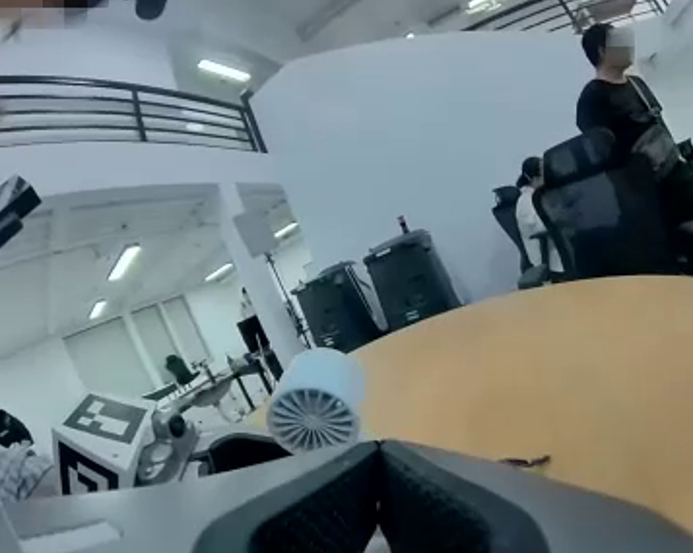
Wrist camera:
how far away is the spot at x=334, y=340 from the camera in this shot
Give it in centimeters. Number only.
244

Camera distance of the spot at x=138, y=212? Give it in centimeters. Number only.
265

Work out how far the spot at x=435, y=202 is from the camera's viewpoint. Give it in centimeters. Number only.
243

Tell me if the spot at x=581, y=268 is farther away than the spot at x=257, y=361. Write 1 for yes and 0 for no.
0

How far apart are the spot at x=334, y=340 and the spot at x=138, y=212 in real space, point to point? Give it in centimeters. Number only.
231

What is the distance between the camera and the spot at x=494, y=266? Give it in centimeters. Number only.
230

How far away from the viewer does the spot at x=439, y=111 sit? Give it in centimeters. Number only.
225

